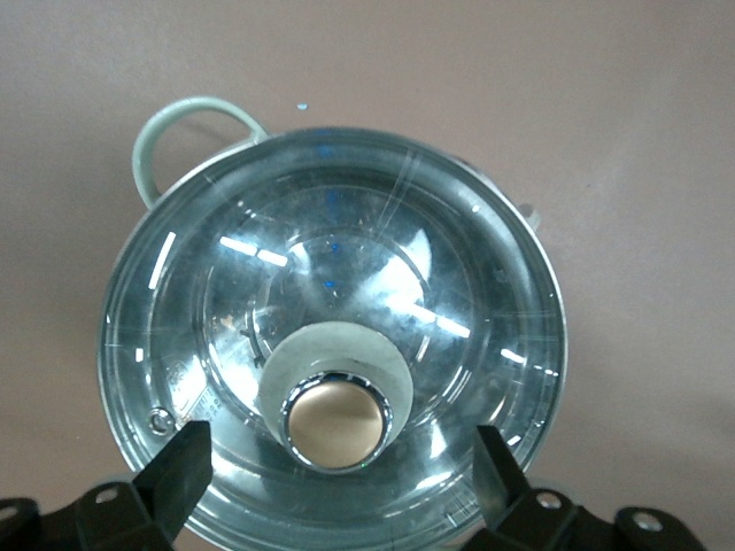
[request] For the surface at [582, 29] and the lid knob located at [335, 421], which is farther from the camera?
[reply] The surface at [582, 29]
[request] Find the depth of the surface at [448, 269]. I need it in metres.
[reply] 0.292 m
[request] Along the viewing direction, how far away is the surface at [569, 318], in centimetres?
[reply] 37.5 cm
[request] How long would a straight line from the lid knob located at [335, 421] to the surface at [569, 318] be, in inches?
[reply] 10.8 in
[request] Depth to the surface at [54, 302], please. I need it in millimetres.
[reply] 345 mm
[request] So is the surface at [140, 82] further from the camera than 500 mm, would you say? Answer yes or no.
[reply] No
